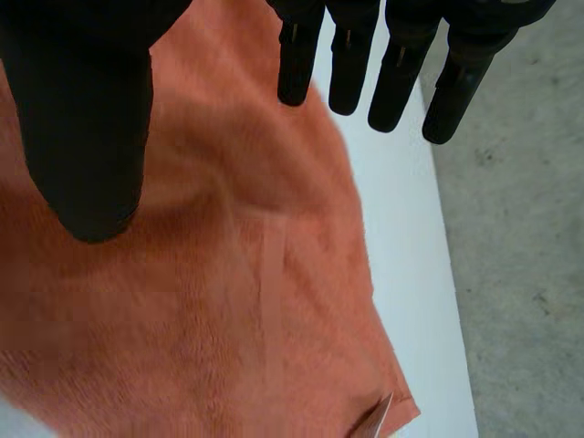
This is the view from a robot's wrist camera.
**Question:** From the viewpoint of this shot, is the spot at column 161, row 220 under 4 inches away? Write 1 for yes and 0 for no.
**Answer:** 0

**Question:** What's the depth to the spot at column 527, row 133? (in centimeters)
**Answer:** 48.0 centimeters

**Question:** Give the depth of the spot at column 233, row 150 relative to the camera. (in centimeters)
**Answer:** 21.0 centimeters

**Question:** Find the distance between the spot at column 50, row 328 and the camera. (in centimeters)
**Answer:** 14.7 centimeters

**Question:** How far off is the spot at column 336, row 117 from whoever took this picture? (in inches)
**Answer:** 13.5 inches

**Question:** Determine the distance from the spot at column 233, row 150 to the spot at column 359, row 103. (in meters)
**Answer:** 0.225 meters

